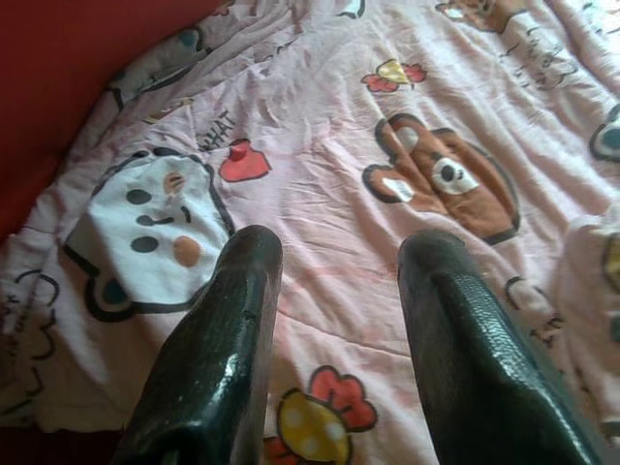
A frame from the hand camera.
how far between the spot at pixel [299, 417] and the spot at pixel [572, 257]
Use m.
0.282 m
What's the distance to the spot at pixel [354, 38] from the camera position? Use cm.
62.8 cm
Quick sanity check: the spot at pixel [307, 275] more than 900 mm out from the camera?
no
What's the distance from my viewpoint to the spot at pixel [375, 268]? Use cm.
38.9 cm
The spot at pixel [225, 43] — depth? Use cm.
63.0 cm
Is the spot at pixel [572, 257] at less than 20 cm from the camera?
no
